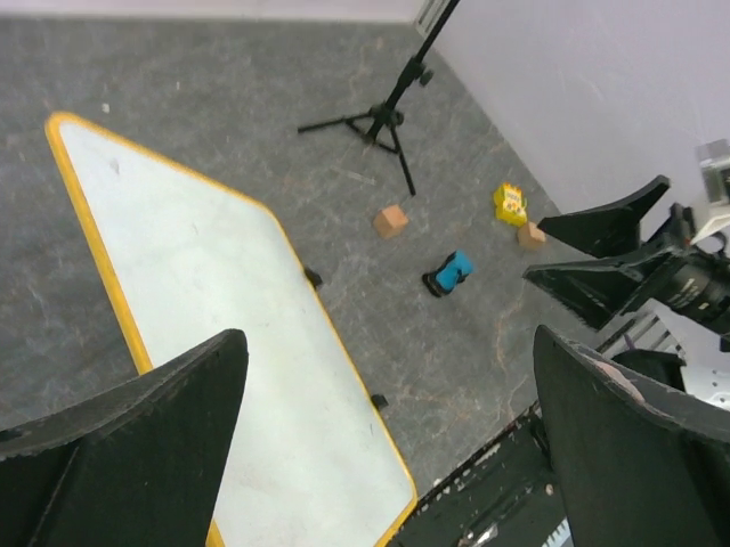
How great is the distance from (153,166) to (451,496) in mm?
427

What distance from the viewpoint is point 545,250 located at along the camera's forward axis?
2.614 feet

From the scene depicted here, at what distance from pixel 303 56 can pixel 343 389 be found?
1.827ft

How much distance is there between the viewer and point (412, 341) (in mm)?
596

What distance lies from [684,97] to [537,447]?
0.559 metres

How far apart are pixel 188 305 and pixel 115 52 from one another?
1.521 feet

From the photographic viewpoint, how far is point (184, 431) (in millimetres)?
106

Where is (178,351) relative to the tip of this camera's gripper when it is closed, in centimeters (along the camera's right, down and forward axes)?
(-11.6, 2.7, 14.5)

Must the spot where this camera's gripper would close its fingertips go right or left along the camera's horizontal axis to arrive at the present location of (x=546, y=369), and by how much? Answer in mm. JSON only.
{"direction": "right", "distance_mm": 42}

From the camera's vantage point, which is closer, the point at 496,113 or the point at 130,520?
the point at 130,520

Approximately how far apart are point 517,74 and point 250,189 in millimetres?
581

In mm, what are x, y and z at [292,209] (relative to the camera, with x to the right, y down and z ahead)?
(-89, -80, 621)

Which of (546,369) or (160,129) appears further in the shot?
(160,129)

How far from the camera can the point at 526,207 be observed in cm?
83.2

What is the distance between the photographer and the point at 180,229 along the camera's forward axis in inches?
14.65

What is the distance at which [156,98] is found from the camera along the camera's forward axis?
61.9 centimetres

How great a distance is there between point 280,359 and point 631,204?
347 mm

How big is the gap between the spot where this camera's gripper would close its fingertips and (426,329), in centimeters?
47.0

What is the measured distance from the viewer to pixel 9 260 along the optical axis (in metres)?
0.458

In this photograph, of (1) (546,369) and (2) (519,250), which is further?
(2) (519,250)

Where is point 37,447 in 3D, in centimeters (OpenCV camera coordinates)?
(-4.4, 2.4, 6.9)

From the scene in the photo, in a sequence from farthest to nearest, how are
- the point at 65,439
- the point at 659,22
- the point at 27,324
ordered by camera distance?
1. the point at 659,22
2. the point at 27,324
3. the point at 65,439

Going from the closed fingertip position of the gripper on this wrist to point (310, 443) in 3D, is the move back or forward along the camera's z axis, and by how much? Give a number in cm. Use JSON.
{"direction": "forward", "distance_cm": 21.2}

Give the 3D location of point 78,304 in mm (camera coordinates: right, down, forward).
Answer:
(-261, 29, 462)

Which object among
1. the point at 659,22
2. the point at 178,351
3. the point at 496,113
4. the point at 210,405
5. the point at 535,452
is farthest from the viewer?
the point at 496,113

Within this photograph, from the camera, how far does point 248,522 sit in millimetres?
267

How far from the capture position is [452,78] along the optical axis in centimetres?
94.1
